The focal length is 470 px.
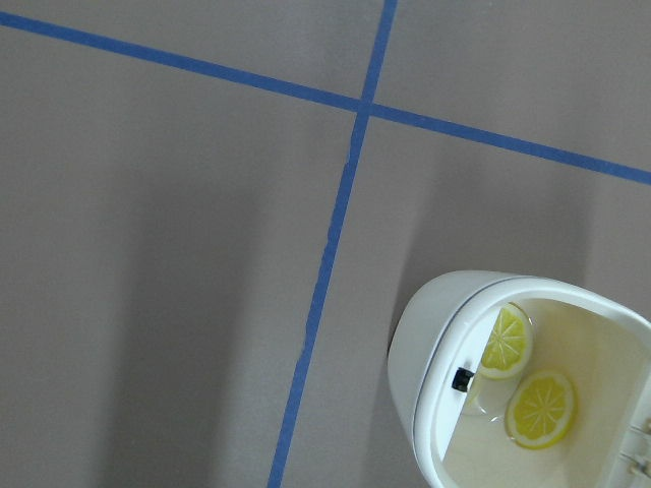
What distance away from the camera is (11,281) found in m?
0.366

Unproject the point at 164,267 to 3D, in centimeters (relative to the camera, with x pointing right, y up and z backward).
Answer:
(-12.8, -2.0, -37.0)

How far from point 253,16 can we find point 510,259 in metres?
0.280

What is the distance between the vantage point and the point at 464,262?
0.378m

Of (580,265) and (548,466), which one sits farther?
(580,265)

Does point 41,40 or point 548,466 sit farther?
point 41,40

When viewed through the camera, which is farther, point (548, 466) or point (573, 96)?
point (573, 96)

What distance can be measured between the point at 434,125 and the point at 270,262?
0.171m

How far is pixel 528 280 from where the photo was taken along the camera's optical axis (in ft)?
0.801

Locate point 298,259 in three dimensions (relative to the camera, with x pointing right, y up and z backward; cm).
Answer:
(-2.2, -1.4, -37.3)

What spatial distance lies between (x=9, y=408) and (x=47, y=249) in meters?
0.128

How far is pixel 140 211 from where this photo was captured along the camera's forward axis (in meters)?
0.368

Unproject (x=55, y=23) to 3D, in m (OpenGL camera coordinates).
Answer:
(-0.210, 0.170, -0.363)

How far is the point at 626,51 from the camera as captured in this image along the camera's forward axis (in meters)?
0.379

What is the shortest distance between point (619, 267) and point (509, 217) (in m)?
0.101

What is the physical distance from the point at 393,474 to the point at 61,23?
44.1 cm

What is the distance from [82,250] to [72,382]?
10.4 cm

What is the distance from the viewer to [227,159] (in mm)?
370

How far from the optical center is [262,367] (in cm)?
37.4

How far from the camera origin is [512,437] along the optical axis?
0.359m

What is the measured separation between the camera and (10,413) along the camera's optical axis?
14.46 inches
